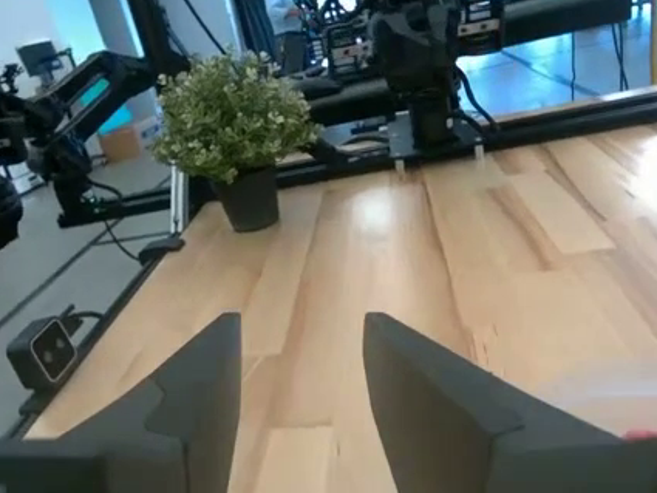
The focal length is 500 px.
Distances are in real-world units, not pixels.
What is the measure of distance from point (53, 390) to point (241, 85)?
36.8 centimetres

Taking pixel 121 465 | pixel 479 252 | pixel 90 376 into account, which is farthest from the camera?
pixel 479 252

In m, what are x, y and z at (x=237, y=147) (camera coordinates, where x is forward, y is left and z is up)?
(0.552, 0.103, 0.111)

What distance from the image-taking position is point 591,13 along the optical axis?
38.18 inches

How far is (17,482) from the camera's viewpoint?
1.27 inches

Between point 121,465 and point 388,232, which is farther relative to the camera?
point 388,232

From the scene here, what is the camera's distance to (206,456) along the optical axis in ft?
0.22

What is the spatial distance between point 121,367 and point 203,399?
0.40 m

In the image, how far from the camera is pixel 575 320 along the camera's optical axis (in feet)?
1.23

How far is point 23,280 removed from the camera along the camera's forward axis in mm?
2869

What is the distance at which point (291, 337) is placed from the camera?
0.41m

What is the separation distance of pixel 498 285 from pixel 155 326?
31.2 cm

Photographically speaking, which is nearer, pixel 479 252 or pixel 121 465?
pixel 121 465

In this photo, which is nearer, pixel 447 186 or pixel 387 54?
pixel 387 54

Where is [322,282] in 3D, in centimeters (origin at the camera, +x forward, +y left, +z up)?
(48.9, 0.8, -3.4)

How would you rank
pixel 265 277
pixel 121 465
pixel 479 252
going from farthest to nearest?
pixel 265 277 > pixel 479 252 > pixel 121 465

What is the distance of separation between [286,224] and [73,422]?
1.150ft

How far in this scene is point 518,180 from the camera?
62.3 cm

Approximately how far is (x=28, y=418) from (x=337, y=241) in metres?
0.35

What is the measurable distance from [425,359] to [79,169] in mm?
854

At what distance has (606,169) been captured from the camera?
23.58 inches

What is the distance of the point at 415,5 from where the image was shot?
0.54 meters

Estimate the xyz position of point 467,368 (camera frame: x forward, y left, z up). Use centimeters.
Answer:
(8.0, -2.1, -1.9)
